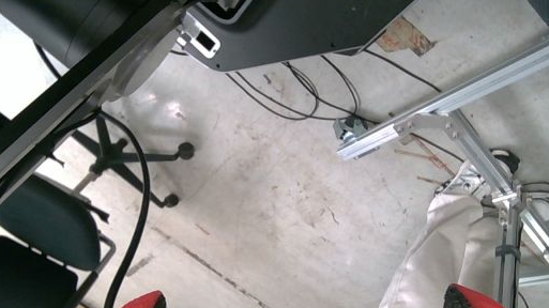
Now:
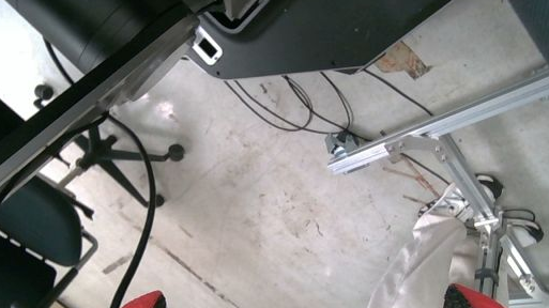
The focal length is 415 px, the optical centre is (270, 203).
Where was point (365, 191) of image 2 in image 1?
[378, 176]
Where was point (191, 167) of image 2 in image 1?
[202, 164]
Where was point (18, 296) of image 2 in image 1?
[42, 302]
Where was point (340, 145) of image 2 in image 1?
[349, 130]
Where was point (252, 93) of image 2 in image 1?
[255, 84]
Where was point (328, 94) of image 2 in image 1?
[332, 79]
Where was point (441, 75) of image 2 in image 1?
[447, 49]
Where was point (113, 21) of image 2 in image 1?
[96, 15]
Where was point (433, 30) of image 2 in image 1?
[436, 3]
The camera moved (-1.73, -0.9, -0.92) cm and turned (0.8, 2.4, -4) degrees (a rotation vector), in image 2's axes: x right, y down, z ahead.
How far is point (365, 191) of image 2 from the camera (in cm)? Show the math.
In image 1: (378, 176)
Lens distortion: small
With the camera's turn undone = (378, 176) rotated by (-0.8, -2.4, 4) degrees = (361, 189)
Parallax in x = 361 − 365 = -4 px, too small to triangulate
Estimated depth ≈ 146.3 cm
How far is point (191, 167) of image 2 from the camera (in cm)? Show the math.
In image 1: (202, 164)
Lens distortion: small
With the camera's turn undone = (202, 164) rotated by (-0.8, -2.4, 4) degrees = (187, 164)
Parallax in x = 187 − 191 = -4 px, too small to triangulate
Estimated depth ≈ 181.9 cm
